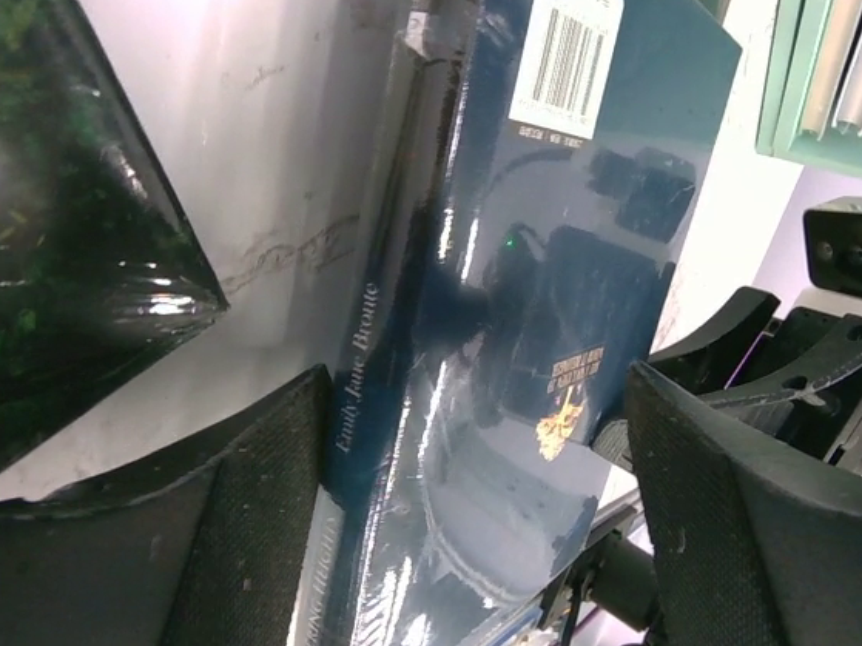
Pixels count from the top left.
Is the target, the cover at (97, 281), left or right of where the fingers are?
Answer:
left
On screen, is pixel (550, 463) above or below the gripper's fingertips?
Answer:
below
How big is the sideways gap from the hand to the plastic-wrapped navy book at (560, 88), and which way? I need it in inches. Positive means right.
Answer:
0.7
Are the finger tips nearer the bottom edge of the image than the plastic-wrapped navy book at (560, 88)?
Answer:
yes
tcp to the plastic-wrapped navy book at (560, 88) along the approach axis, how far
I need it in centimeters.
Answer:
3.8
